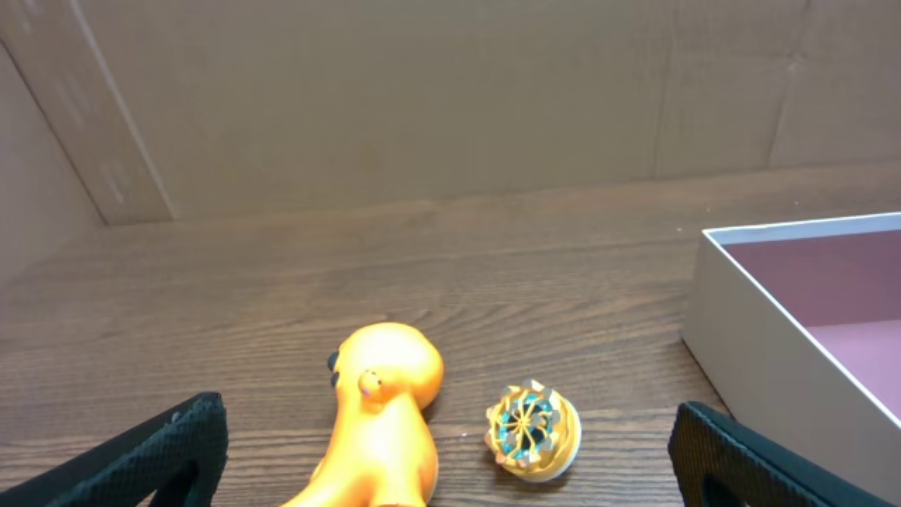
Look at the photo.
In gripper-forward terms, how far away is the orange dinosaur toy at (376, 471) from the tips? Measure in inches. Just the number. 2.7
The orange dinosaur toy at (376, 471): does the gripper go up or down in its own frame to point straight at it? down
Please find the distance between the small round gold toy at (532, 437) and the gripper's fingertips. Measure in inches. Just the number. 6.7
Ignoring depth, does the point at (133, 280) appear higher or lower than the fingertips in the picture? higher
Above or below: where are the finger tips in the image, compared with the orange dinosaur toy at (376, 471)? above
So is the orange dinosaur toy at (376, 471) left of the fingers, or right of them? left
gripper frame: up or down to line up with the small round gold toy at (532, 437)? down
